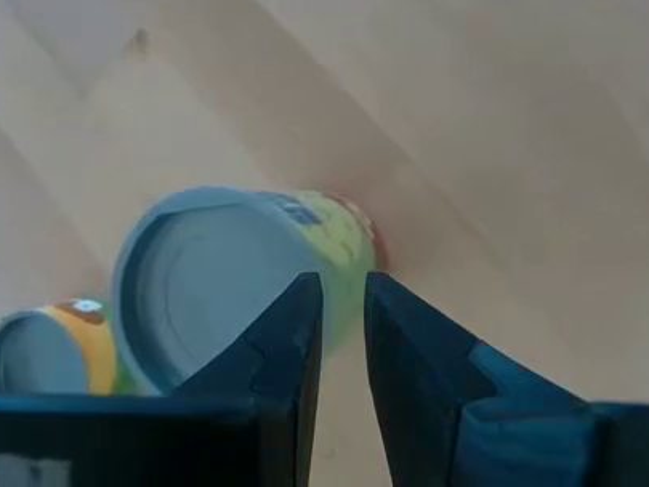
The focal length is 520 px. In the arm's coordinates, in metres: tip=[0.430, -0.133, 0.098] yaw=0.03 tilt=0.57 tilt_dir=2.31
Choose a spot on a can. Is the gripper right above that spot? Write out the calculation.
Can: pixel (220, 245)
Spot straight below the gripper: (417, 270)
Gap right in the picture ~ -0.040 m
Gap up in the picture ~ 0.010 m
Picture right, in the arm's axes = (cos(yaw), sin(yaw)) = (cos(0.03), sin(0.03)) = (1.000, 0.030)
Picture up, in the arm's axes = (-sin(yaw), cos(yaw)) = (-0.030, 1.000)
Move = gap right * picture right + gap up * picture up = -0.040 * (1.000, 0.030) + 0.010 * (-0.030, 1.000) = (-0.040, 0.009) m
Goal = tip + move = (0.430, -0.133) + (-0.040, 0.009) = (0.390, -0.124) m
Distance to move = sqrt((-0.040)**2 + 0.009**2) = 0.041 m
Lined up (within 0.02 m)? 0.041 >= 0.02, so no
